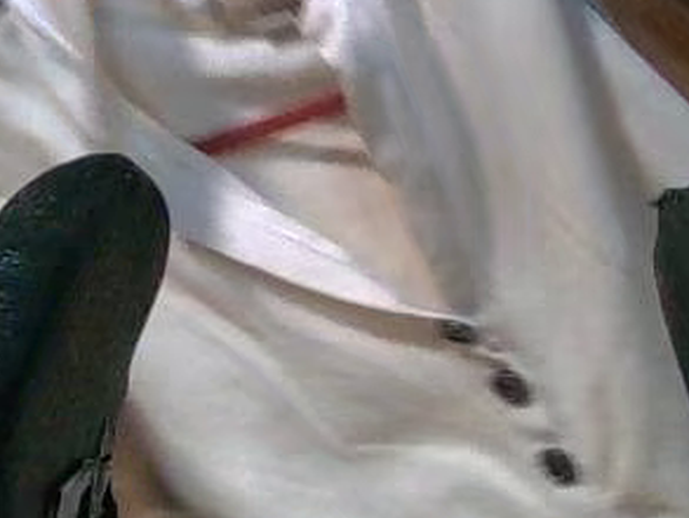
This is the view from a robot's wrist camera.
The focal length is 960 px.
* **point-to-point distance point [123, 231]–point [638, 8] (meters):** 0.206
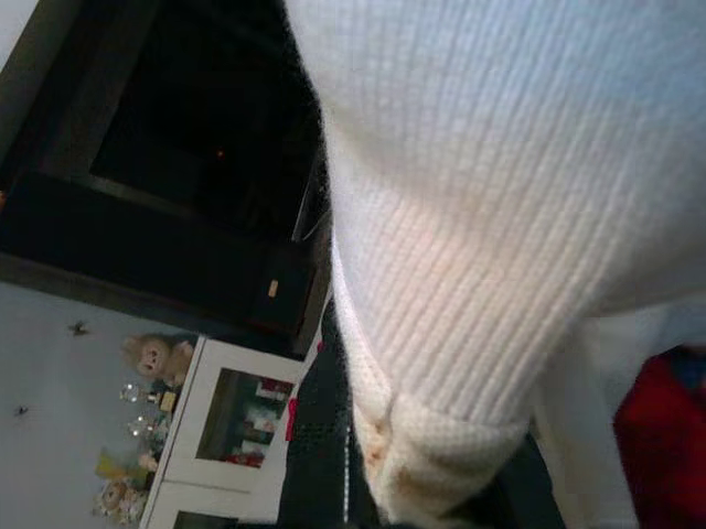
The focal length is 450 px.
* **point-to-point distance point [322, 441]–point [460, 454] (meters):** 0.019
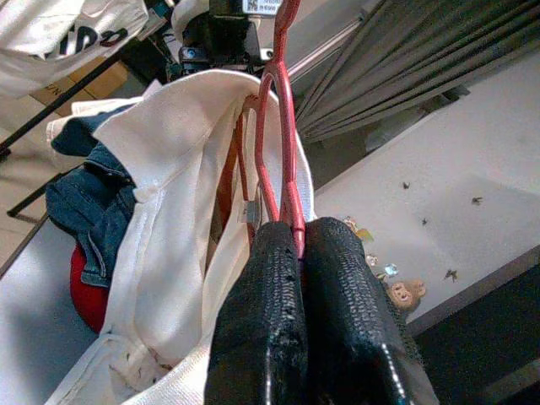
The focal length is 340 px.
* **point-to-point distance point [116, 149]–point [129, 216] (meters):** 0.060
